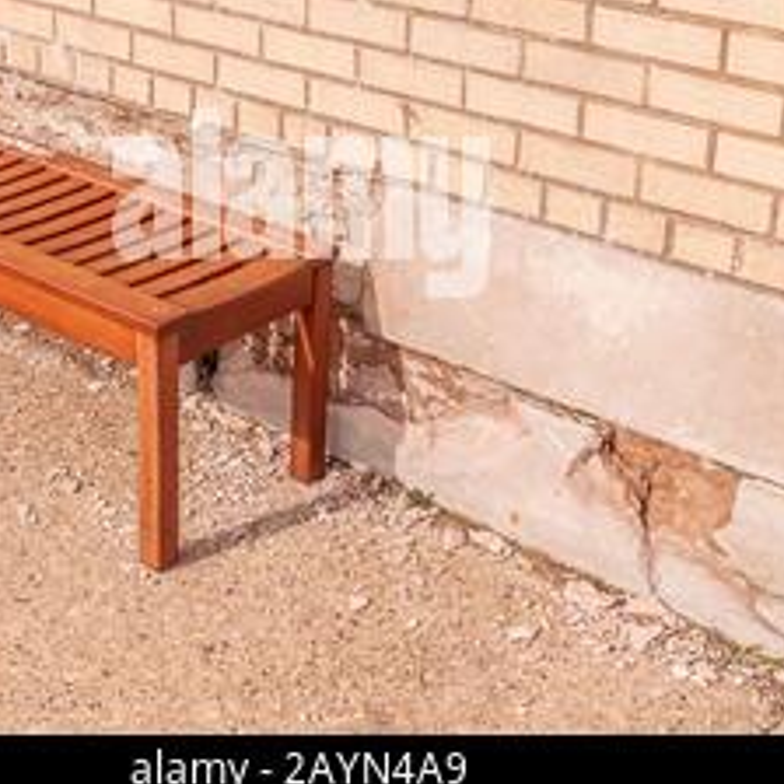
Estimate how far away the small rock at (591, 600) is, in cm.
332.6
